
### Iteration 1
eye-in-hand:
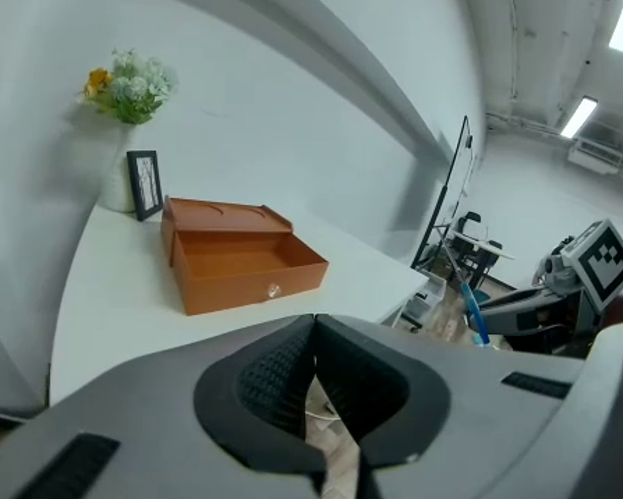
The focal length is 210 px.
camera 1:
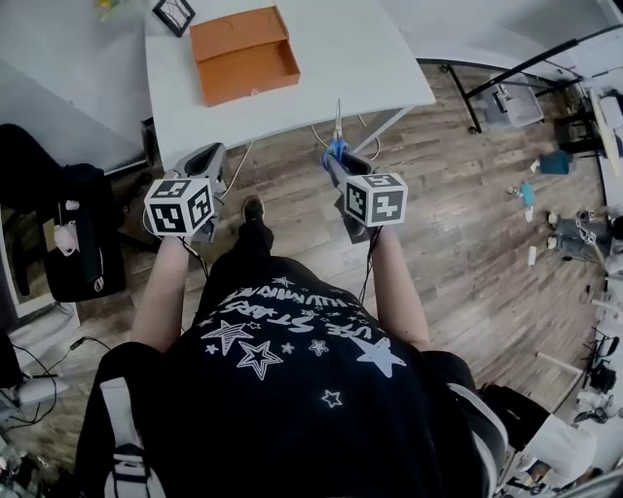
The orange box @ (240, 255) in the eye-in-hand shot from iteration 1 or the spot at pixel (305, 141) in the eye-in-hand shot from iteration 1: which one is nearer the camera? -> The orange box @ (240, 255) in the eye-in-hand shot from iteration 1.

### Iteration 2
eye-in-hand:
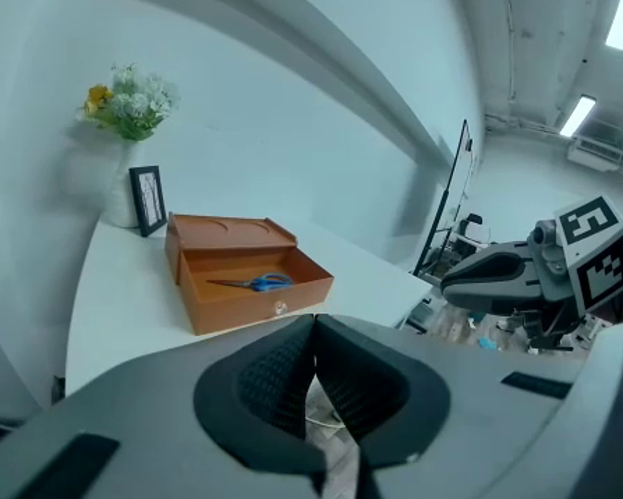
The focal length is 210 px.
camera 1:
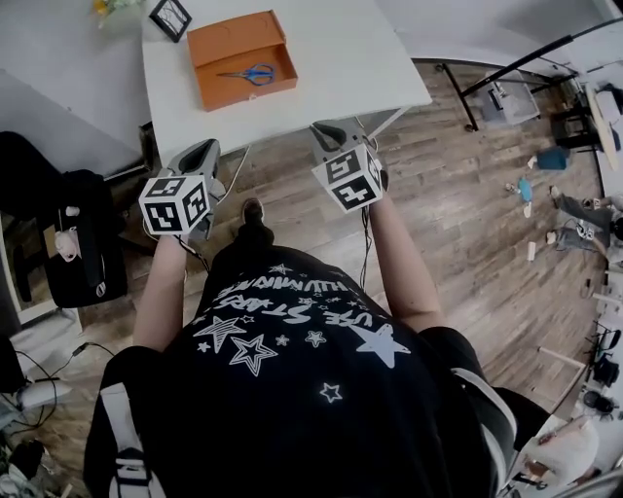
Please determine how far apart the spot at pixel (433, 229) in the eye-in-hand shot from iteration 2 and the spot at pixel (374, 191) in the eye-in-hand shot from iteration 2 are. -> 61.3 centimeters.
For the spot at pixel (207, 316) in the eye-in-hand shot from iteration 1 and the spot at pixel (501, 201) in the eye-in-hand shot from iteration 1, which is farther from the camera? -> The spot at pixel (501, 201) in the eye-in-hand shot from iteration 1.
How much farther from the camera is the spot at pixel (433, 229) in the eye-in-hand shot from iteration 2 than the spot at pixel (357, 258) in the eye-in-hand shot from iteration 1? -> 89.0 centimeters.
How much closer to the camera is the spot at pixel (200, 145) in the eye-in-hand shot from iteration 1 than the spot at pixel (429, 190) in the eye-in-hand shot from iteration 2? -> 161.2 centimeters.
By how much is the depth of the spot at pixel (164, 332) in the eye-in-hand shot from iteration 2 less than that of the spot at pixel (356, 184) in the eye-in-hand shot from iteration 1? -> 98.2 centimeters.
